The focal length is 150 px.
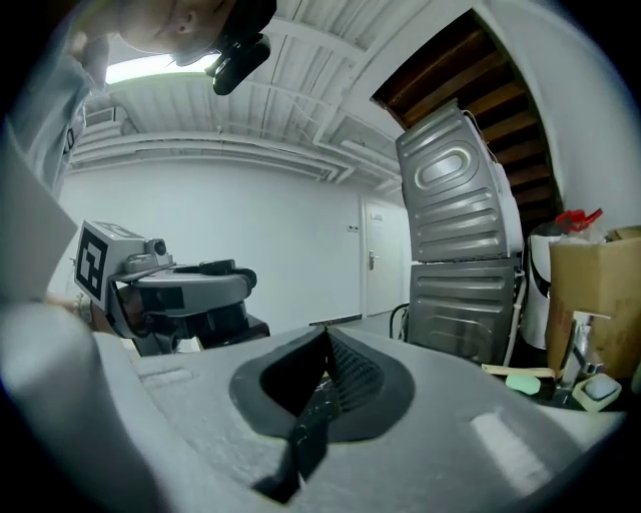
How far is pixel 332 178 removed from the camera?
230.9cm

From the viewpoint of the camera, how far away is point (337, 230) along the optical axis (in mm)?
2370

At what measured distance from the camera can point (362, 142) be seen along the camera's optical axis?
5.571 feet

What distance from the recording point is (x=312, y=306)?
2099 millimetres

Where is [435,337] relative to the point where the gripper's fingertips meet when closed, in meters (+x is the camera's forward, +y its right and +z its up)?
(0.499, 0.578, -0.376)

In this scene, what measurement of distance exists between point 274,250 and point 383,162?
6.788 ft

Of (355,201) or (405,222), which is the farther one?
(405,222)

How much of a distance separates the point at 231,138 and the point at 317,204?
1.457 meters

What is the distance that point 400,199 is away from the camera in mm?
3126

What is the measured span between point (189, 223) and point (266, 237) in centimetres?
100.5

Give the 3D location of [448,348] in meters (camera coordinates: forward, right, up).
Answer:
(0.531, 0.604, -0.460)

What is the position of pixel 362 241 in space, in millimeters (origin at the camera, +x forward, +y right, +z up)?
(2545, 676, 187)

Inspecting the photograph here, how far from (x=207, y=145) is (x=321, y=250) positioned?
6.743ft

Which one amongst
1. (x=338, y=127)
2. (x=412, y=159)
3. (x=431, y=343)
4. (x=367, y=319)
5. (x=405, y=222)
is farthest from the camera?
(x=405, y=222)

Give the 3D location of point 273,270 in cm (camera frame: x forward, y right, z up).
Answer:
(191.4, -63.7, -22.5)

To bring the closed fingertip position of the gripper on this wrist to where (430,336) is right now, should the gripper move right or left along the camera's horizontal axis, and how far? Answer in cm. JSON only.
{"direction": "right", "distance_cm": 56.6}

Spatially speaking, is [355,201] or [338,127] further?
[355,201]

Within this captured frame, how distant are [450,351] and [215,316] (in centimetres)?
91.3

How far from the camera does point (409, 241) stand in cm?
310.9

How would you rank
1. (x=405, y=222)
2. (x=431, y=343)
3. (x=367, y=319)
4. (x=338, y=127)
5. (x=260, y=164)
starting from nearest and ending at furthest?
(x=431, y=343) → (x=338, y=127) → (x=260, y=164) → (x=367, y=319) → (x=405, y=222)

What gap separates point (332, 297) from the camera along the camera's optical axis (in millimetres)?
2235

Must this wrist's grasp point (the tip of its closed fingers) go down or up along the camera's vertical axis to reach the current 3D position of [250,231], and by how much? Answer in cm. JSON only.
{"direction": "up", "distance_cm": 32.2}

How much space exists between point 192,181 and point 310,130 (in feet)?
5.578

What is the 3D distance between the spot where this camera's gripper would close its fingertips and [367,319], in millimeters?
2647

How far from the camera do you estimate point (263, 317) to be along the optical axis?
1.798 metres

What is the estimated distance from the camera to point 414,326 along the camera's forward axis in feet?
2.373
